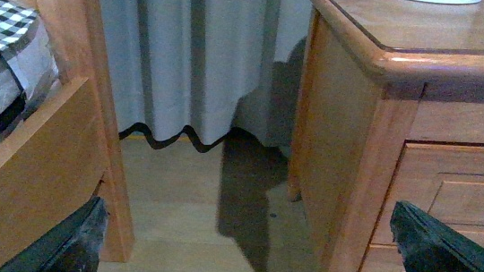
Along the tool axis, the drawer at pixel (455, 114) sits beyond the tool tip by 224mm.
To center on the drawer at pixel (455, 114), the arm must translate right.
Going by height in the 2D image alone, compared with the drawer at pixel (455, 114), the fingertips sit lower.
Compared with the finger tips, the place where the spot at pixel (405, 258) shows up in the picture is lower.
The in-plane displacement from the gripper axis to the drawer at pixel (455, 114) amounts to 219mm right and 79mm down.
